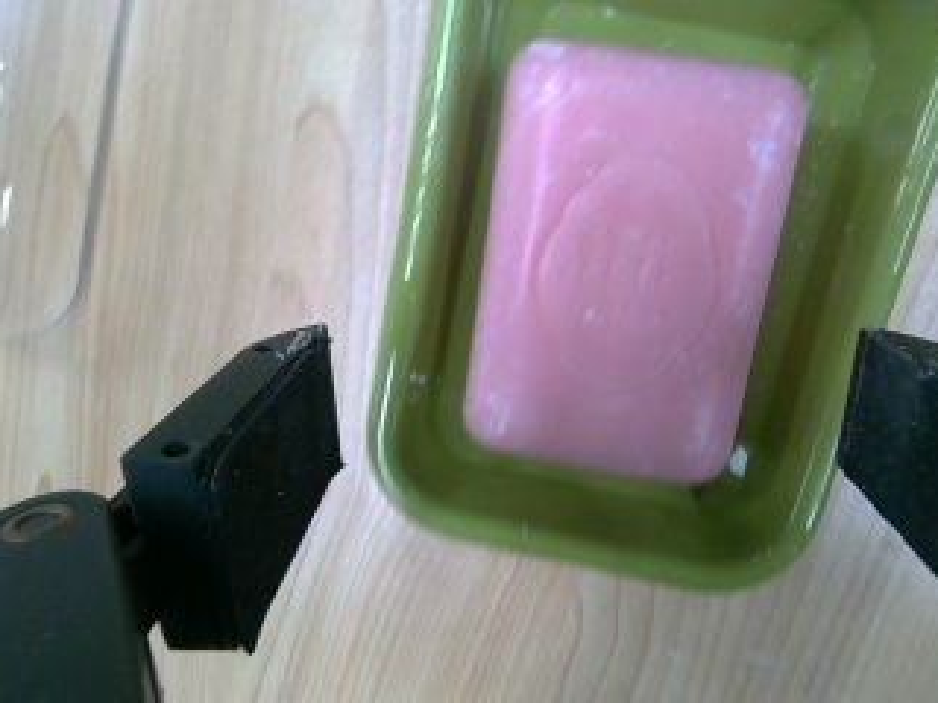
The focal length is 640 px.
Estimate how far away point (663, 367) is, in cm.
11.7
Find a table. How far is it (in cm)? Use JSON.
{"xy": [241, 177], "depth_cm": 15.9}
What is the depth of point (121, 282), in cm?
16.8
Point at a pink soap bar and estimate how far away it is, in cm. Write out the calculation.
Position in the image: (631, 265)
Opposite edges: (595, 467), (664, 54)
Apparent size = √((664 - 595)² + (467 - 54)²) = 419 px
Real size ≈ 7.6 cm
Depth = focal length · real size / apparent size = 640 · 7.6 / 419 = 11.6 cm
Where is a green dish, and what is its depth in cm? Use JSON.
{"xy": [408, 364], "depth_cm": 12.9}
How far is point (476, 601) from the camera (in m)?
0.176
